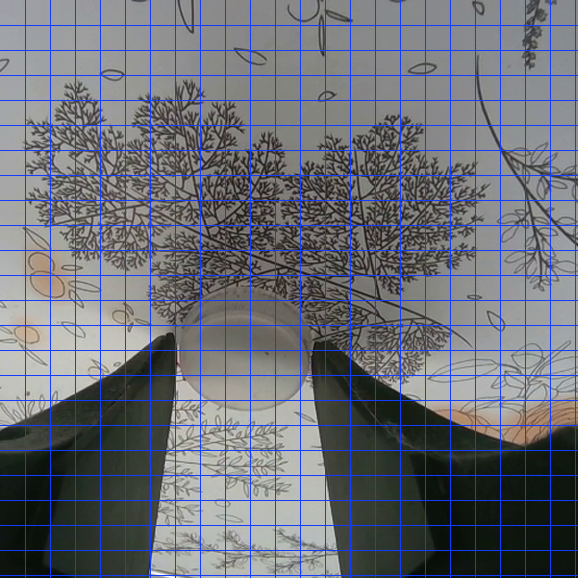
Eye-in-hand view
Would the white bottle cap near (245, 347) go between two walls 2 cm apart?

No

